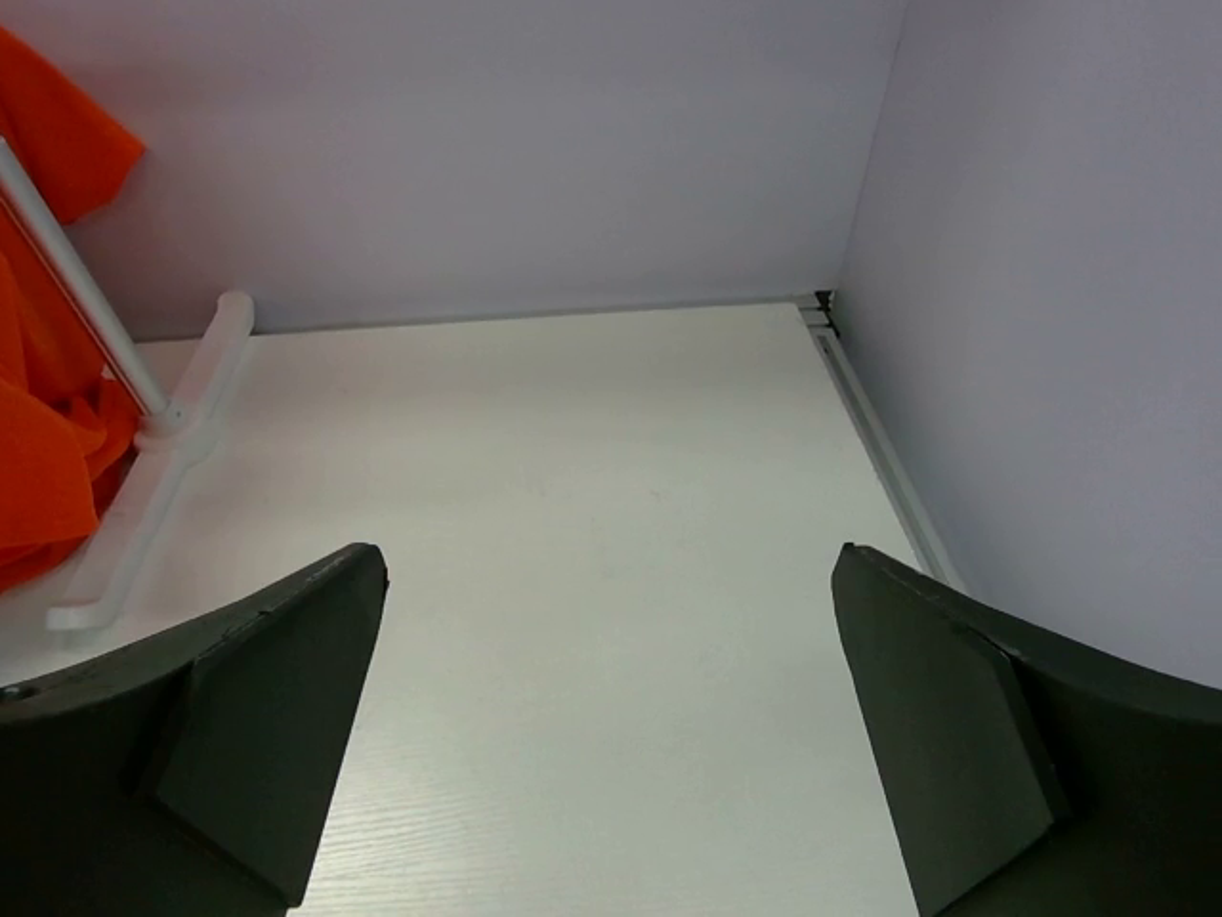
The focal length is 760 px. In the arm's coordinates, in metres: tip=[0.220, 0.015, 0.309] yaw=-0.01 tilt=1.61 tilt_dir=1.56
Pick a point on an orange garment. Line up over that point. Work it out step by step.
Orange garment: at (65, 440)
Going straight down, the gripper lands: below the image
Offset right in the image ≈ -0.297 m
Offset up in the image ≈ 0.197 m
Image right, in the arm's axes = (cos(yaw), sin(yaw)) = (cos(-0.01), sin(-0.01)) = (1.000, -0.010)
Image up, in the arm's axes = (-sin(yaw), cos(yaw)) = (0.010, 1.000)
Move = offset right * image right + offset up * image up = -0.297 * (1.000, -0.010) + 0.197 * (0.010, 1.000) = (-0.295, 0.200) m
Goal = tip + move = (0.220, 0.015) + (-0.295, 0.200) = (-0.075, 0.215) m
Length of the move = sqrt((-0.295)^2 + 0.200^2) = 0.356 m
Lined up before moving (within 0.02 m)? 0.356 >= 0.02, so no
